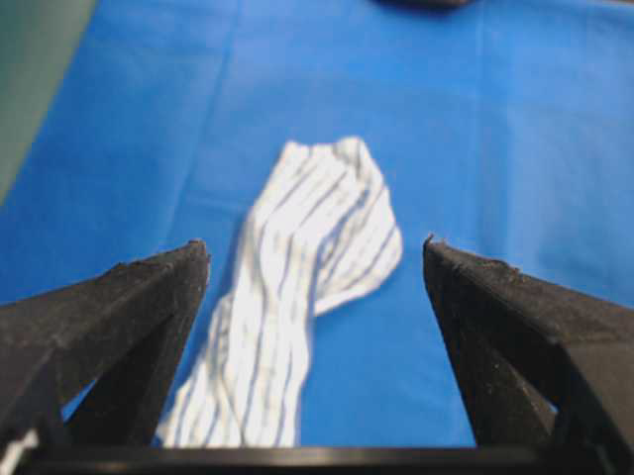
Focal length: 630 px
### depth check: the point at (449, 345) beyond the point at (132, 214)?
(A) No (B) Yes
A

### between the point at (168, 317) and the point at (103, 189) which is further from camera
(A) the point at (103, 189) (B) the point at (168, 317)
A

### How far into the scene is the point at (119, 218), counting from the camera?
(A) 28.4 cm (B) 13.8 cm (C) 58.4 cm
C

